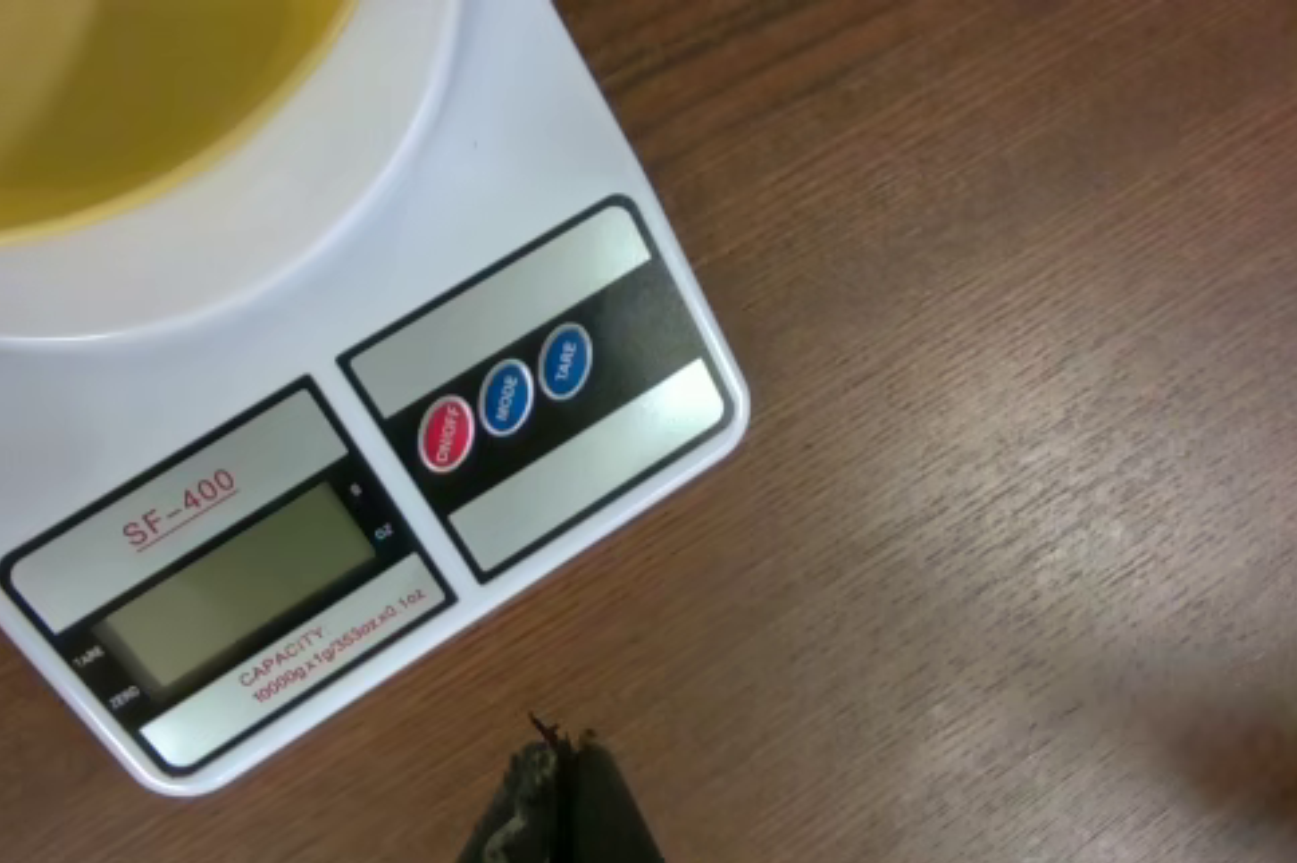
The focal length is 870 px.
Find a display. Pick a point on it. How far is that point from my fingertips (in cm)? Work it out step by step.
Where the fingertips would meet: at (571, 791), depth ≈ 9.5 cm
Display: at (261, 574), depth ≈ 17.3 cm
Forward = object depth − fingertip depth = 17.3 − 9.5 = 7.8 cm
Right of the fingertips ≈ -6.3 cm
Down from the fingertips ≈ -1.6 cm
Straight-line distance = √(forward² + right² + down²) = √(7.8² + (-6.3)² + (-1.6)²) = 10.2 cm
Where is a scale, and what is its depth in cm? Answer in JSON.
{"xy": [253, 419], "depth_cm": 16.7}
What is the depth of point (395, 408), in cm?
17.4
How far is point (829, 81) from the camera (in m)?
0.21
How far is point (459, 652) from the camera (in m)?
0.20
